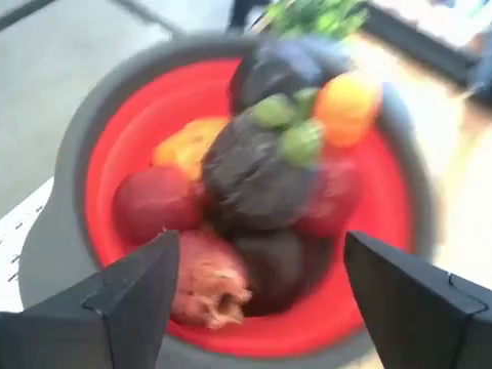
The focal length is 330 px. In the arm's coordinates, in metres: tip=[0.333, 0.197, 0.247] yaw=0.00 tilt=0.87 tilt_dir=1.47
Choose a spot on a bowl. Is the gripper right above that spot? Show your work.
Bowl: pixel (164, 90)
Going straight down, the gripper lands at: (248, 281)
Offset right in the picture: about -0.052 m
Offset up in the picture: about 0.121 m
Picture right, in the arm's axes = (cos(yaw), sin(yaw)) = (cos(0.00), sin(0.00)) = (1.000, 0.000)
Picture up, in the arm's axes = (-sin(yaw), cos(yaw)) = (0.000, 1.000)
Move = offset right * picture right + offset up * picture up = -0.052 * (1.000, 0.000) + 0.121 * (0.000, 1.000) = (-0.052, 0.121) m
Goal = tip + move = (0.333, 0.197) + (-0.052, 0.121) = (0.281, 0.318) m
Distance to move = sqrt((-0.052)^2 + 0.121^2) = 0.132 m
Lined up (within 0.02 m)? 0.132 >= 0.02, so no
